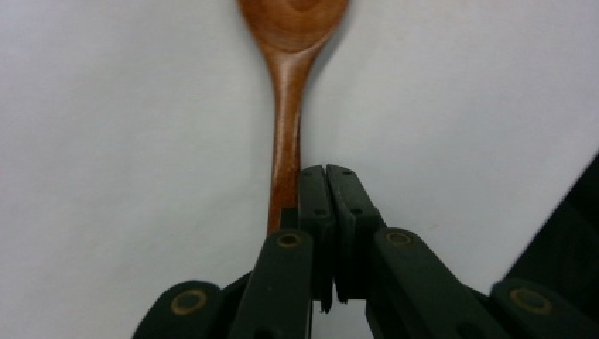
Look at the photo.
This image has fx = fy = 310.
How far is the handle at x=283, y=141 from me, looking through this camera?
around 10.6 cm
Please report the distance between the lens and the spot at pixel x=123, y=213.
around 10.5 cm
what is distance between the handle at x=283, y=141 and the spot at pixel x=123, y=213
around 6.1 cm
